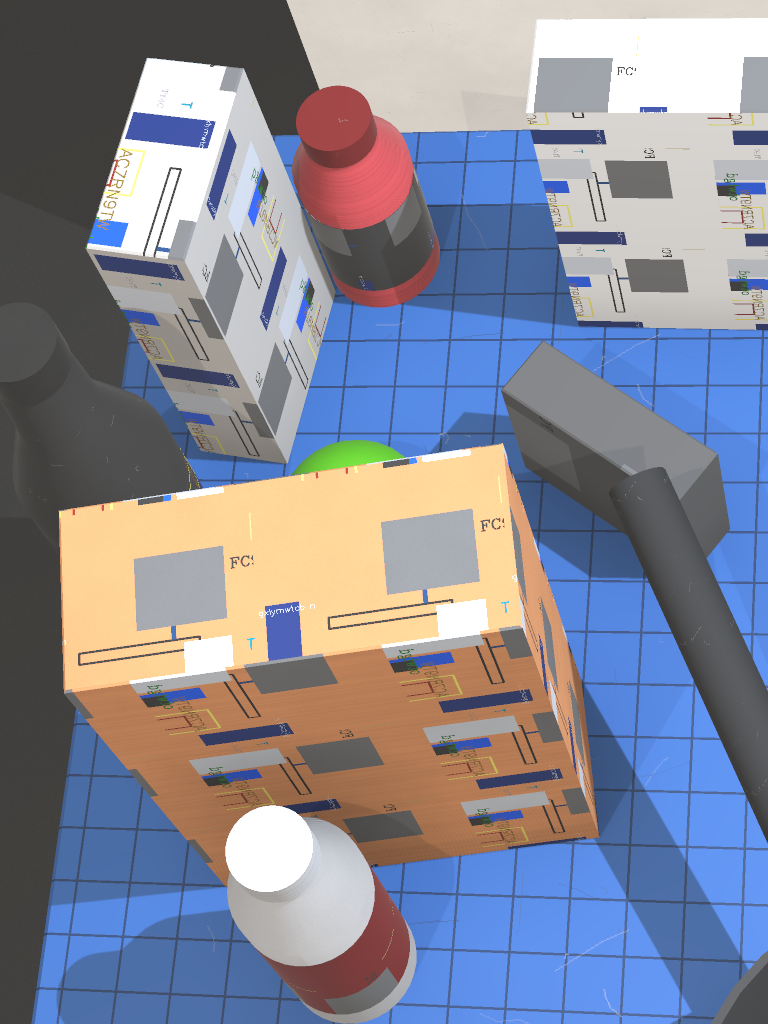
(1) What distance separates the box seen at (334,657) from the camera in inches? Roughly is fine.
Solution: Around 33 in.
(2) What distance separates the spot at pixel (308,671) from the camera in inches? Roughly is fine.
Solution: Around 33 in.
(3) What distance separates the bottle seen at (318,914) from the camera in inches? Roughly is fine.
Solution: Around 36 in.
